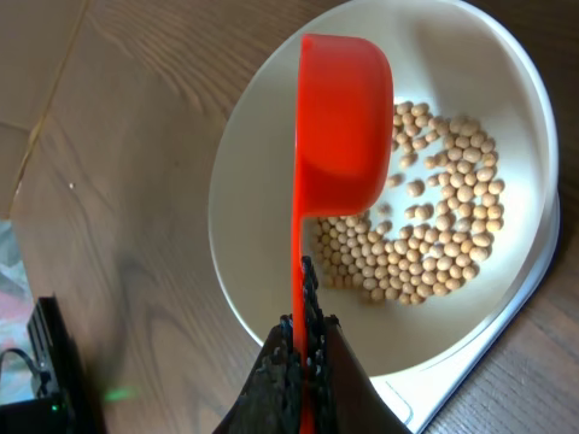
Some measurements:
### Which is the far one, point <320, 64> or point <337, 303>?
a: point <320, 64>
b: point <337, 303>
b

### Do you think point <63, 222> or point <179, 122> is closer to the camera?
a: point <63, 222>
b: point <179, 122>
b

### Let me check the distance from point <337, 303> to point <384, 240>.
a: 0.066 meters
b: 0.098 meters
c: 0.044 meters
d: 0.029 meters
c

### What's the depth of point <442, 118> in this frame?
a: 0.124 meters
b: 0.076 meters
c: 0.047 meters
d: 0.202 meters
d

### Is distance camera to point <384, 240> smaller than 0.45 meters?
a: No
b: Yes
b

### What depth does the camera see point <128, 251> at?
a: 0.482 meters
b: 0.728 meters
a

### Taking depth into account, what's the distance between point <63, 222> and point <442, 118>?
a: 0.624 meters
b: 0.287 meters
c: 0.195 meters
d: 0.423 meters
a

